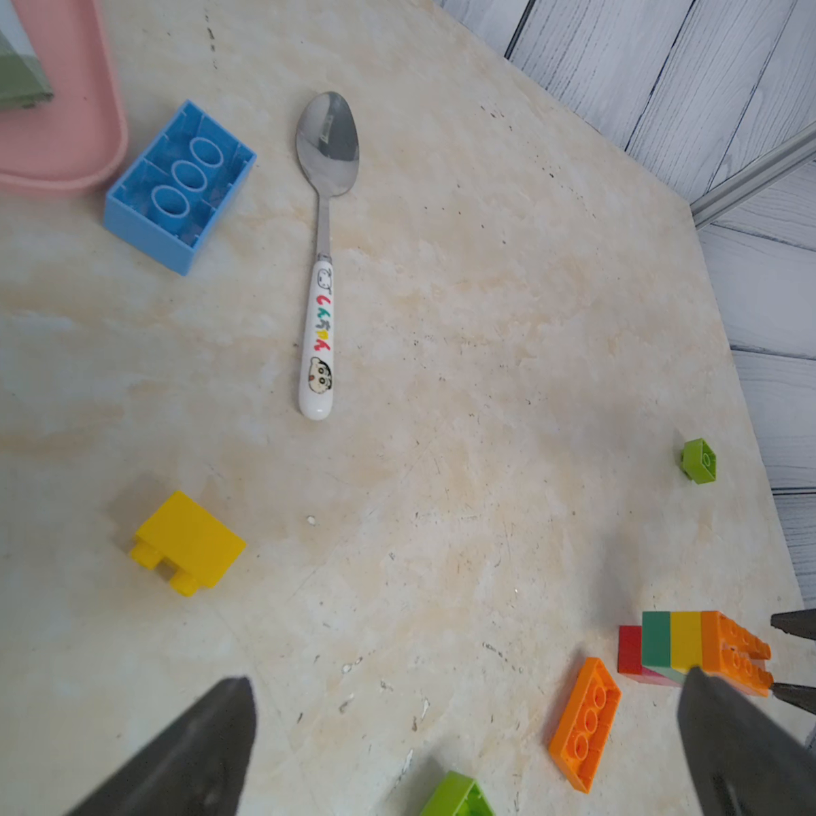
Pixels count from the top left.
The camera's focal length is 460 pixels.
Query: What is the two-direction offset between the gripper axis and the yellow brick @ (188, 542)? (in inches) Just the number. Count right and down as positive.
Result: [-3.9, 0.8]
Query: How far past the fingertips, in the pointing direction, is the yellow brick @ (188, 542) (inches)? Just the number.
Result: 2.7
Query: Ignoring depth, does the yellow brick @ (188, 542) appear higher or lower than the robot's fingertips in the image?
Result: higher
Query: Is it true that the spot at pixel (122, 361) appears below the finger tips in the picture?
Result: no
